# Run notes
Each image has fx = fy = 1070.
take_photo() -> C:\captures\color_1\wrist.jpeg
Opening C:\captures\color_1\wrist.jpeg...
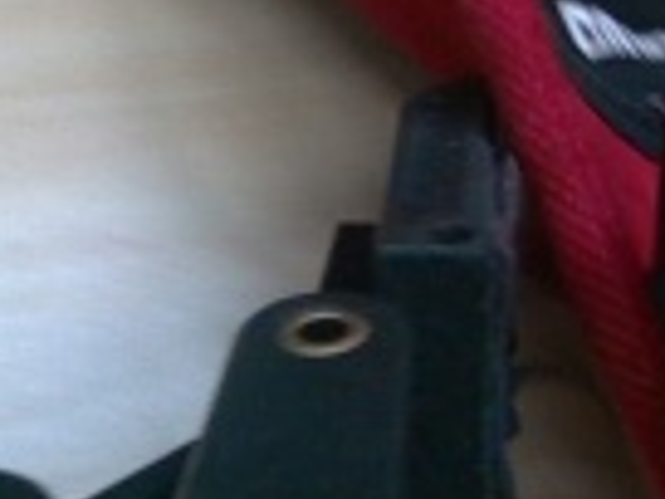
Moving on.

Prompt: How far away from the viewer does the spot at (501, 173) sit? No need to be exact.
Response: ~94 mm.

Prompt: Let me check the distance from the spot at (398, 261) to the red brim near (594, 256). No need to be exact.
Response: ~27 mm.

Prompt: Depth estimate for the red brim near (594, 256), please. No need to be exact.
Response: ~99 mm.

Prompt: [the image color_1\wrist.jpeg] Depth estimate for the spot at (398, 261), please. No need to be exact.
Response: ~80 mm.

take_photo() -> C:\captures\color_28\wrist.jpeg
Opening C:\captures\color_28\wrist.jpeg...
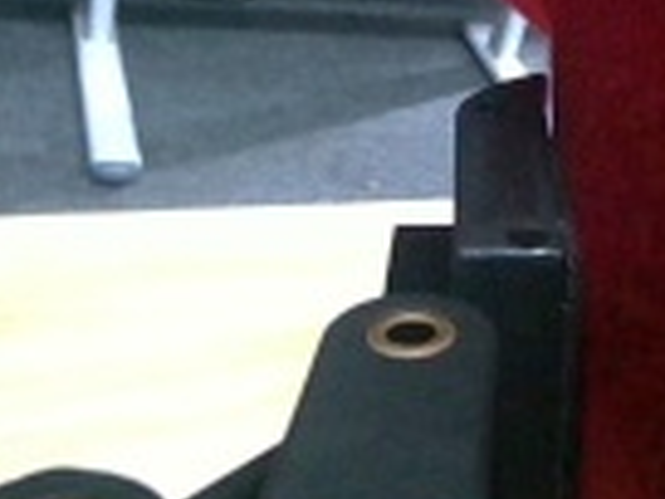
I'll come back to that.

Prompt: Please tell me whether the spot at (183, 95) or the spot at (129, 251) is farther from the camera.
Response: The spot at (183, 95).

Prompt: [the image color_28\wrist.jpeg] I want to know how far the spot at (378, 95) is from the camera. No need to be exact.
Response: ~1803 mm.

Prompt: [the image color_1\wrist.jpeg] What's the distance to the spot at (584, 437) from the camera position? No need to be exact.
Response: ~160 mm.

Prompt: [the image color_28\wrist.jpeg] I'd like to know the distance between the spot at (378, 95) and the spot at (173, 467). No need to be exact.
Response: ~1437 mm.

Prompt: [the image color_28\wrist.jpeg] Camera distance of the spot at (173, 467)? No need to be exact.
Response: ~414 mm.

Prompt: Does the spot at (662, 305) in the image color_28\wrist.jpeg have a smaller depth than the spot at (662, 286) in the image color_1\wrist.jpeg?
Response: Yes.

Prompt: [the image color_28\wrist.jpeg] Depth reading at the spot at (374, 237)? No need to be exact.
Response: ~544 mm.

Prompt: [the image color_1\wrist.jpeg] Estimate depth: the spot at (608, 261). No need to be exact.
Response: ~99 mm.

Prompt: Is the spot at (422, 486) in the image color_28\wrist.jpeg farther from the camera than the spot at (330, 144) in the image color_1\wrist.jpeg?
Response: No.

